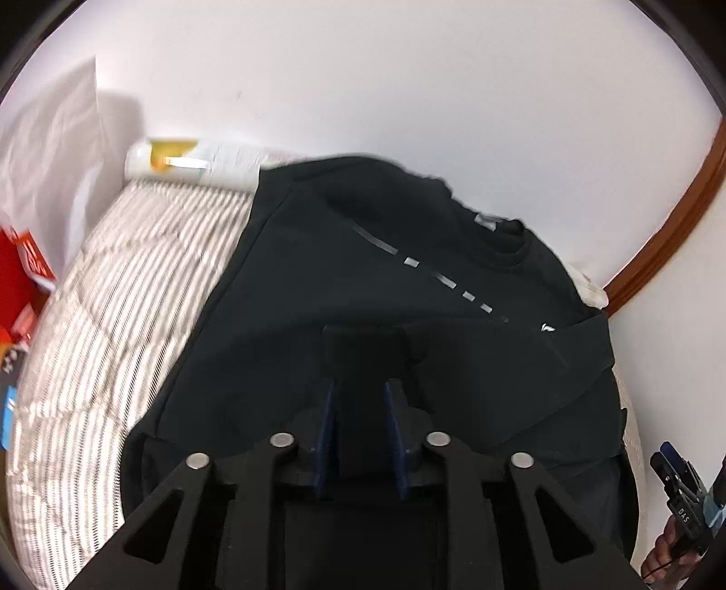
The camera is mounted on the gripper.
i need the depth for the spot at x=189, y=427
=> 114 mm
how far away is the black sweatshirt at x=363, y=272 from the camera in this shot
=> 227 mm
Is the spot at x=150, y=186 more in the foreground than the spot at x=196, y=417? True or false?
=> false
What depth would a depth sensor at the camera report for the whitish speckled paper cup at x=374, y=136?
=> whitish speckled paper cup not visible
